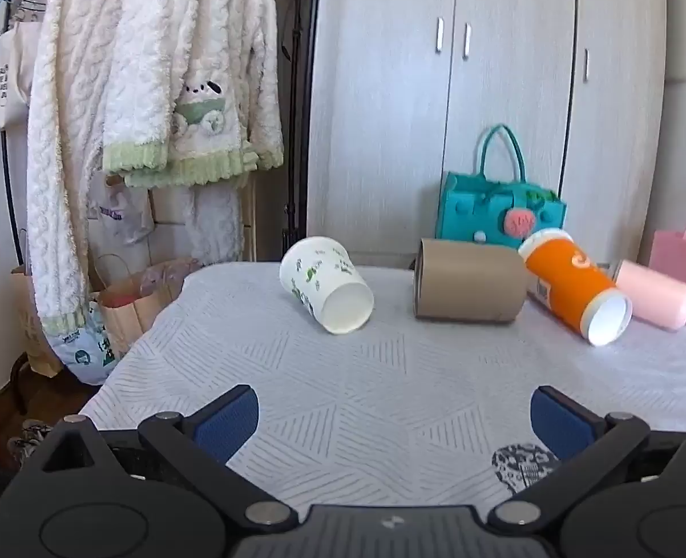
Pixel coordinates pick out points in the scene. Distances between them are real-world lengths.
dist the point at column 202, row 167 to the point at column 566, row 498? 795 mm
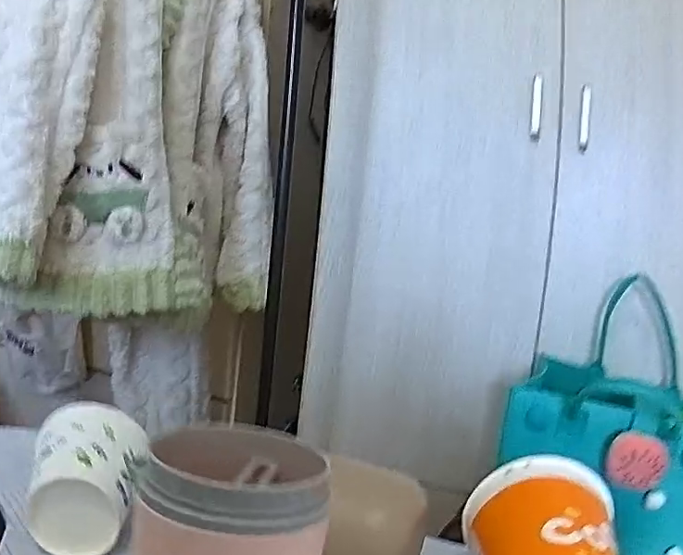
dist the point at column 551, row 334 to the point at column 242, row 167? 521 mm
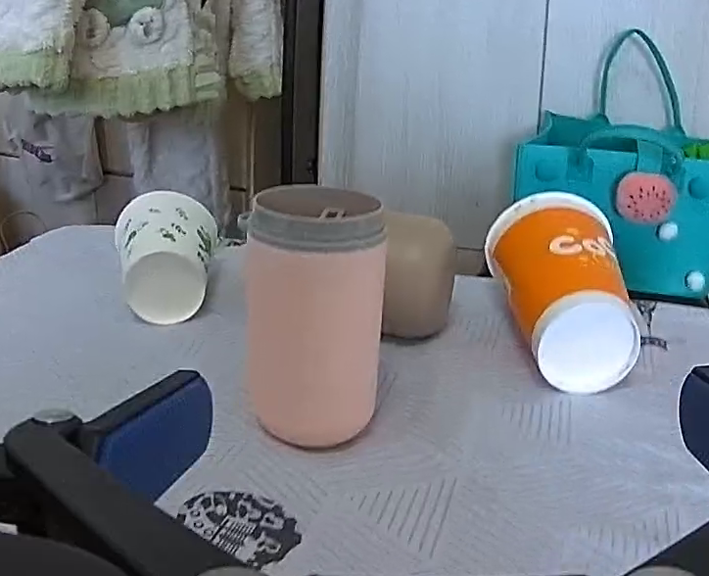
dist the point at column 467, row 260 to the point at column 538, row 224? 738 mm
